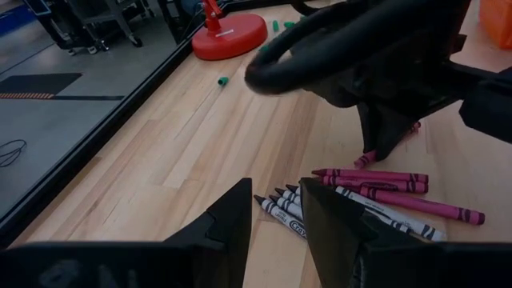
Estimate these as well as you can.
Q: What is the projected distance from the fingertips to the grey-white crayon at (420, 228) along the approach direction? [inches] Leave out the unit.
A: 2.2
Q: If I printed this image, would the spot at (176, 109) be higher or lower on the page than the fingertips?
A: higher
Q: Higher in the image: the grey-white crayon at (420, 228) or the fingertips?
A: the fingertips
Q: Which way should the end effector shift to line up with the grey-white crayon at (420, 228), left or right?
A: right
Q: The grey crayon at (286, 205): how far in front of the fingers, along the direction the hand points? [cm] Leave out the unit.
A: 9.2
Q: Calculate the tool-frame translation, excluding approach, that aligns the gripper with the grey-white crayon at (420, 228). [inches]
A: 4.2 to the right, 2.4 down
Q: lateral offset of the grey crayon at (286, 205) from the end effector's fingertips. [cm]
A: 1.4 to the right
